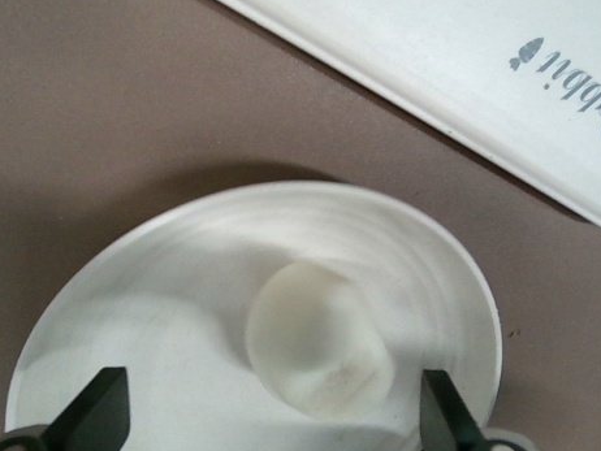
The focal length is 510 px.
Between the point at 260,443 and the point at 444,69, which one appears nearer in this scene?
the point at 444,69

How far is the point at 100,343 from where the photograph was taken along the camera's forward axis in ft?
0.620

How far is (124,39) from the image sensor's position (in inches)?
6.53

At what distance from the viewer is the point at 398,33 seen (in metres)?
0.182

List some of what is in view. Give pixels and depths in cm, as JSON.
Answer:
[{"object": "bun", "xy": [315, 338], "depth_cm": 18.9}]

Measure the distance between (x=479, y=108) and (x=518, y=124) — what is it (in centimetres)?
2.0

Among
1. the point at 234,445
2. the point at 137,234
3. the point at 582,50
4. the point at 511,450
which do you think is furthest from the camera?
the point at 234,445

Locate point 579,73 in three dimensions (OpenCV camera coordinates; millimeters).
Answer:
(114, -62, 202)

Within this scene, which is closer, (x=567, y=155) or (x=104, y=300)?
(x=104, y=300)

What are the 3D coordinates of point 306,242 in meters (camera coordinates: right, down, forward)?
(0.002, 0.006, 0.194)

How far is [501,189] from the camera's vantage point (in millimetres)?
221

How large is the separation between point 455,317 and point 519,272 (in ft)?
0.159

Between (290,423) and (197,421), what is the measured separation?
4.1 cm

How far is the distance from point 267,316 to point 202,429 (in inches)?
2.48

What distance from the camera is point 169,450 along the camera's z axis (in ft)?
0.709

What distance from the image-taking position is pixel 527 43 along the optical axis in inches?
7.59

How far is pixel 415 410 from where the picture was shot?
0.232 metres

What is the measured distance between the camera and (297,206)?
0.186 metres
